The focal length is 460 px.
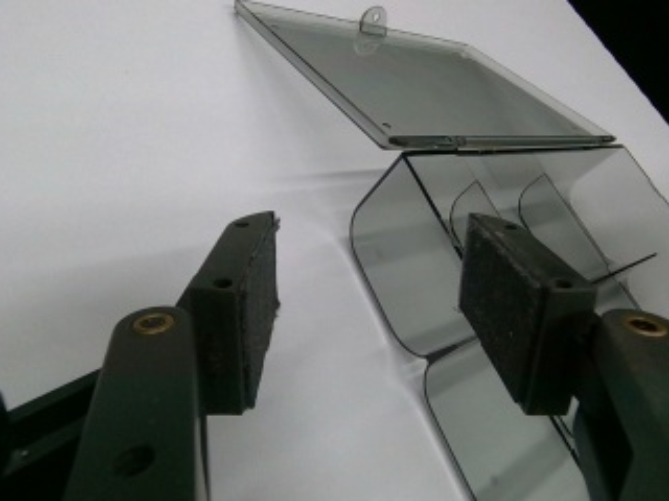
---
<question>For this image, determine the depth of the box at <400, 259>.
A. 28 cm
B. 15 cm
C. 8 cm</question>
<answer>B</answer>
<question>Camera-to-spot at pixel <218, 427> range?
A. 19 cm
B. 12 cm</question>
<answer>B</answer>
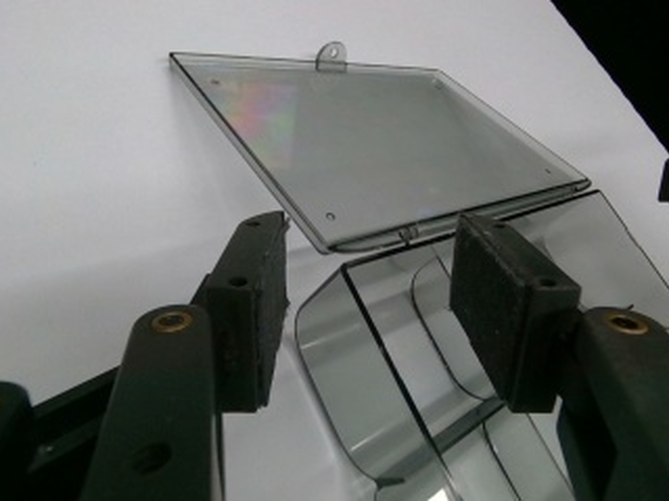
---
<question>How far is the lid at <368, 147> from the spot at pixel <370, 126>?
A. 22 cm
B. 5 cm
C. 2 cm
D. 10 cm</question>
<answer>C</answer>
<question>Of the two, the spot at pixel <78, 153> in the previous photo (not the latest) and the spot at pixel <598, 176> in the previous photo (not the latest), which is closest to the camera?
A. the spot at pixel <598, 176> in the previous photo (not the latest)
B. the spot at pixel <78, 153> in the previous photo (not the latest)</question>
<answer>B</answer>
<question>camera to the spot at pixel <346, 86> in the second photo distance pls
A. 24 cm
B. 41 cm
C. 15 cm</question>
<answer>A</answer>
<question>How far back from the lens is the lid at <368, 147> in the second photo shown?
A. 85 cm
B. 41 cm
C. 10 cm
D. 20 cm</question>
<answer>D</answer>
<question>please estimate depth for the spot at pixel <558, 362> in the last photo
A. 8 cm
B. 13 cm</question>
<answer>A</answer>
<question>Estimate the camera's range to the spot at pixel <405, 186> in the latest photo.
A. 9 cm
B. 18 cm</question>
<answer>B</answer>
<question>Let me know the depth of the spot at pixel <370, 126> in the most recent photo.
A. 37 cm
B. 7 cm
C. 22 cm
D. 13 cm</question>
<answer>C</answer>
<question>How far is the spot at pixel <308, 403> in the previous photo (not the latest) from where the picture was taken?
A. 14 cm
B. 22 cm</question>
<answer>A</answer>
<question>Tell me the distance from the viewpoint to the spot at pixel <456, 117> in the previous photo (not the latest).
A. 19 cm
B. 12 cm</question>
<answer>A</answer>
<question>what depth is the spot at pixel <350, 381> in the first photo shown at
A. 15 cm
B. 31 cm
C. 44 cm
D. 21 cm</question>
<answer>A</answer>
